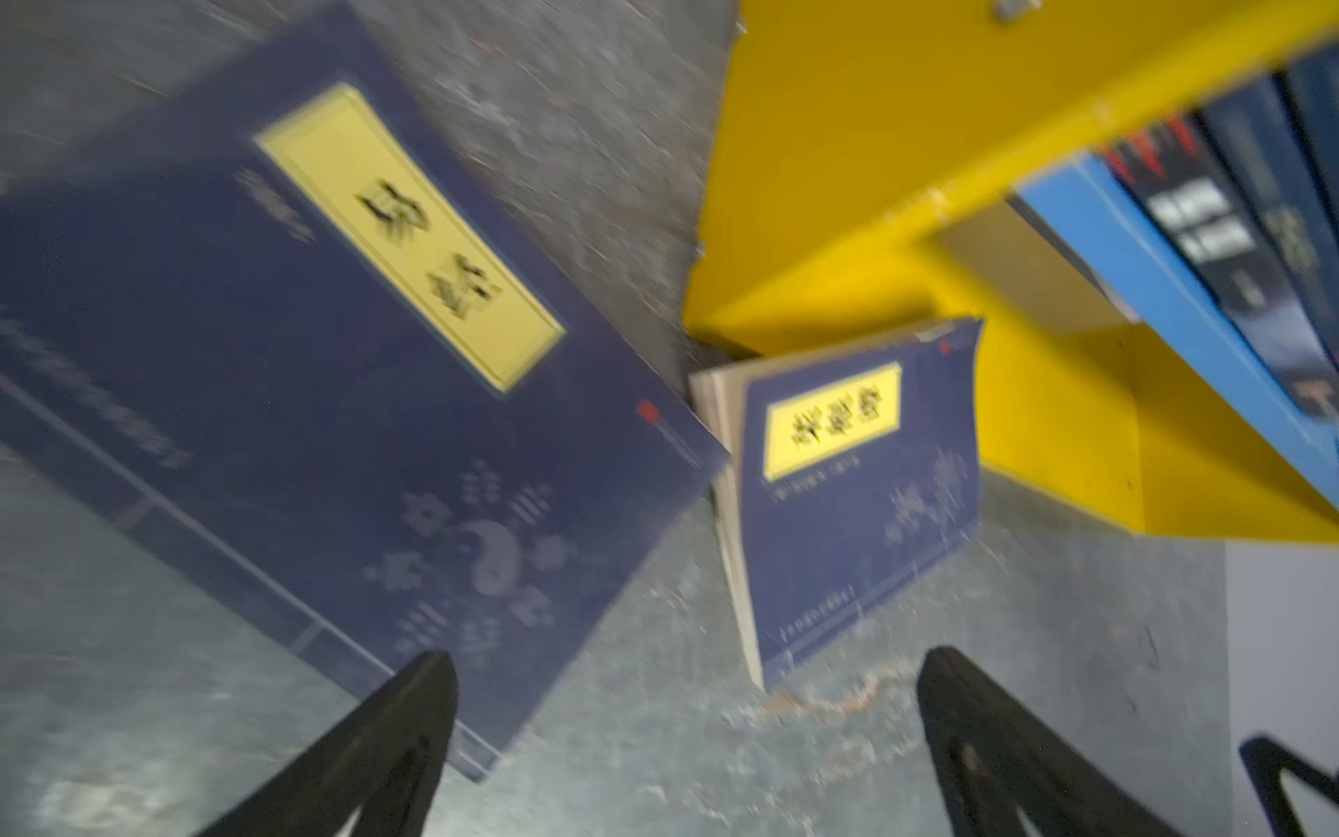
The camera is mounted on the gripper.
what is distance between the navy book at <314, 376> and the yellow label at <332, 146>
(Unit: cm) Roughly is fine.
about 7 centimeters
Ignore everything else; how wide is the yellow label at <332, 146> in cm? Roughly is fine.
about 3 centimeters
